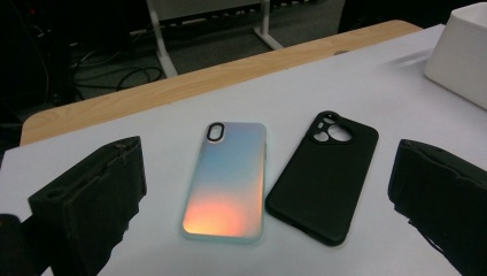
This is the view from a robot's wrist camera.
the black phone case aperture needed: 74 mm.
